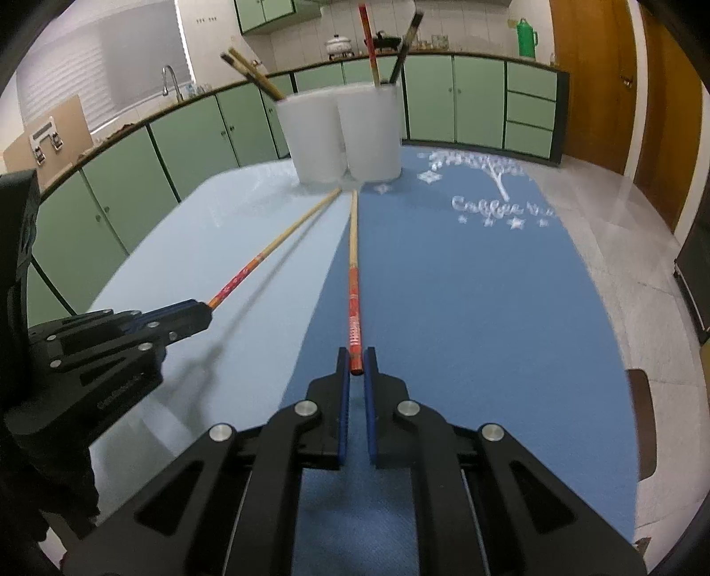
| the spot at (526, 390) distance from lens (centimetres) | 12.5 |
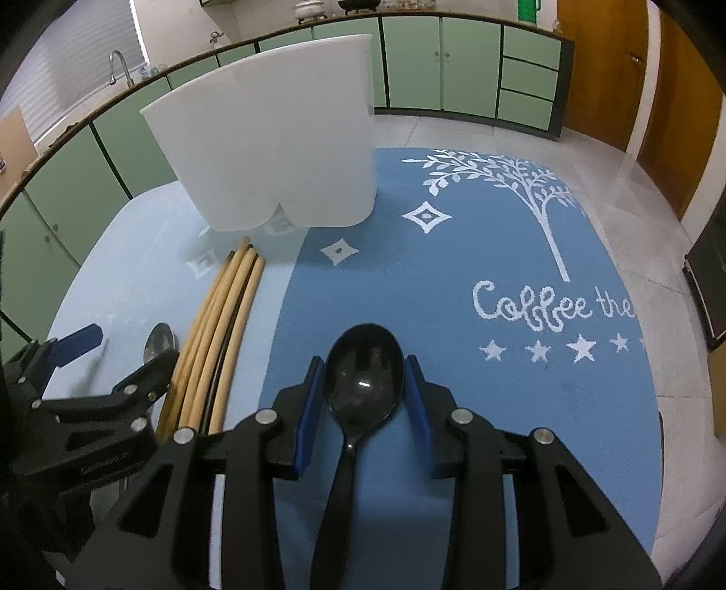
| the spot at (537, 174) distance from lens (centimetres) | 20.8 |
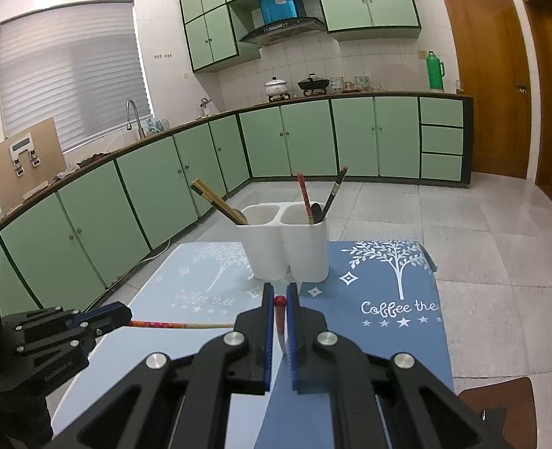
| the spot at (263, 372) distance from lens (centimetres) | 6.8 |
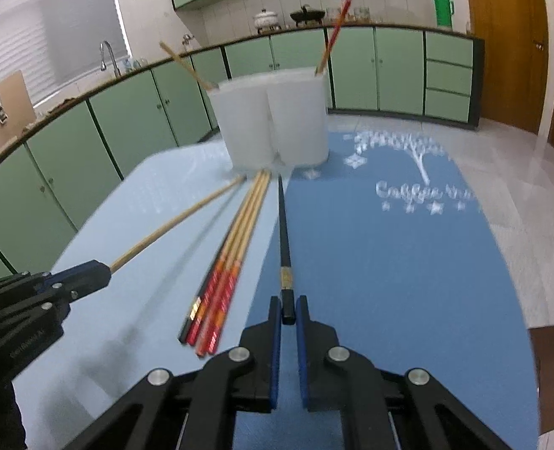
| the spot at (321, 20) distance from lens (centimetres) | 166.5 |
